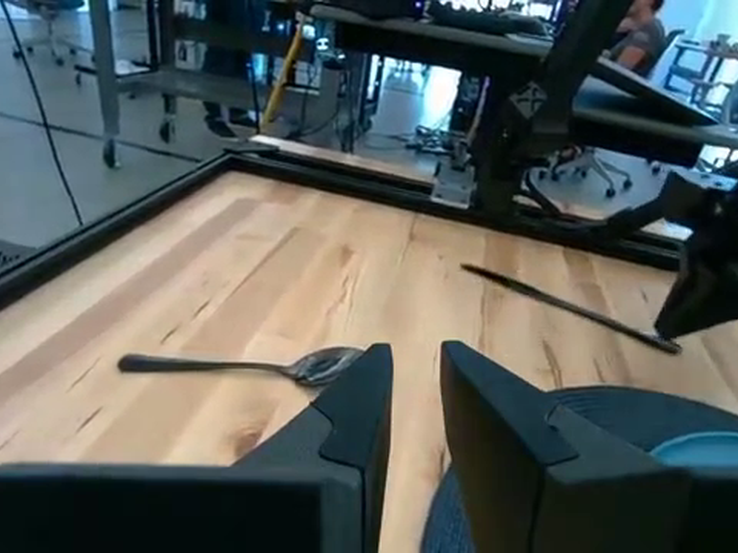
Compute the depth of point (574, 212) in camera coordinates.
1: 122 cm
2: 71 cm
2
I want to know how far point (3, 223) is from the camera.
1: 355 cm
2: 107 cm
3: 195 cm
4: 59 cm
3
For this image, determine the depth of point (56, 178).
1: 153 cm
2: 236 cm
2
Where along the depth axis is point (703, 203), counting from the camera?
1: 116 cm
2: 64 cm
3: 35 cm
3
